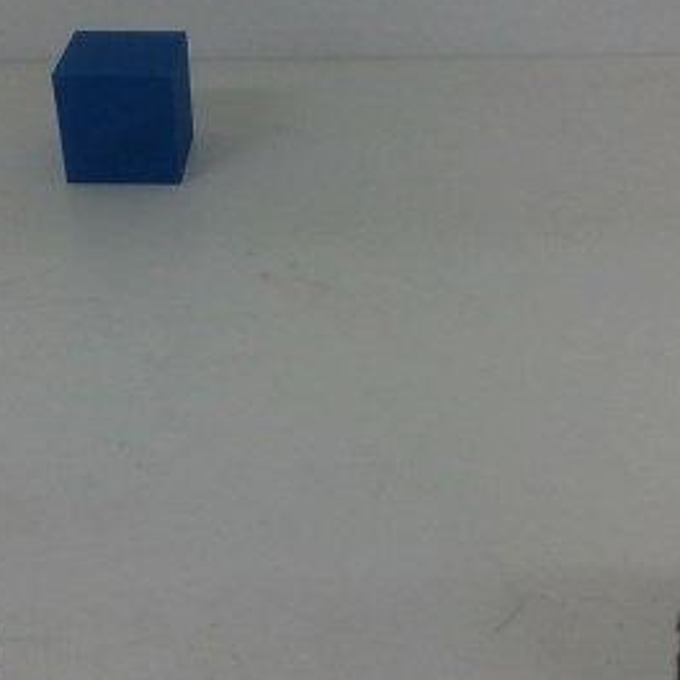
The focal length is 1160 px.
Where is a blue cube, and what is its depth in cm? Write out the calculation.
Position in the image: (124, 106)
Endpoints: (122, 32), (122, 184)
Apparent size = 184 - 32 = 152 px
Physical size ≈ 6.8 cm
Depth = focal length · physical size / apparent size = 1160 · 6.8 / 152 = 51.9 cm
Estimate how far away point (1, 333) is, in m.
0.425
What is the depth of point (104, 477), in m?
0.360
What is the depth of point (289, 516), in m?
0.343
